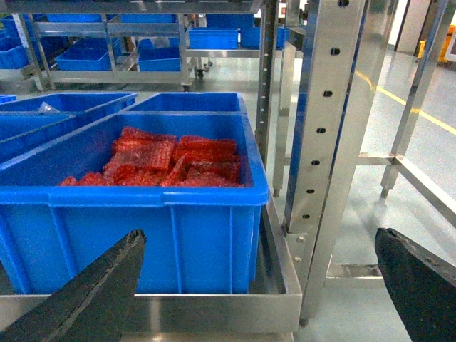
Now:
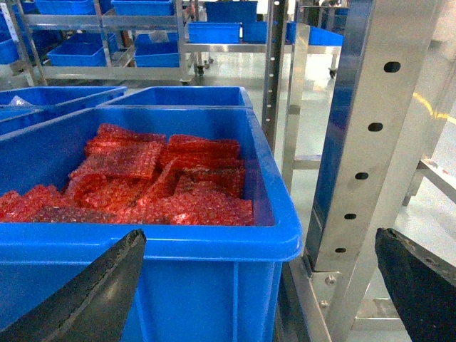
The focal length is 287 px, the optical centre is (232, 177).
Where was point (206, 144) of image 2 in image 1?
[210, 143]
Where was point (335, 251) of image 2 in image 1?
[302, 217]
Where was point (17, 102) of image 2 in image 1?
[45, 107]
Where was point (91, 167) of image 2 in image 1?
[120, 161]
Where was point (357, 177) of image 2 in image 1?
[312, 163]
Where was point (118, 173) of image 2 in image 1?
[142, 165]
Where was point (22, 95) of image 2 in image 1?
[48, 102]
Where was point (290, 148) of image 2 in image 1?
[281, 147]
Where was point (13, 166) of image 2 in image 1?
[68, 159]
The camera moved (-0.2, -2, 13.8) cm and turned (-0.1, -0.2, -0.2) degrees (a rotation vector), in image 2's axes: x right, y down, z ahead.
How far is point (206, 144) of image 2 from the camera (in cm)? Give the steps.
Match in image 1: (210, 143)
Lens distortion: small
Without the rotation = (210, 143) rotated by (0.1, 0.2, 0.2) degrees = (211, 142)
Parallax in x = 211 - 206 = 5 px, too small to triangulate
Depth: about 53.5 cm
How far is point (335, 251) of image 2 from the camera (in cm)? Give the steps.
Match in image 1: (302, 217)
Lens distortion: small
Without the rotation = (302, 217) rotated by (0.1, 0.2, 0.2) degrees = (303, 217)
Parallax in y = 217 - 251 = -34 px
Pixels from centre = 217 - 177 = 40 px
Depth = (focal length * move down - pixels from centre * move ahead) / parallax = (287 * (-2) - 40 * 13.8) / (-34) = (-574 - 552) / (-34) = -1126 / (-34) = 33.1 cm
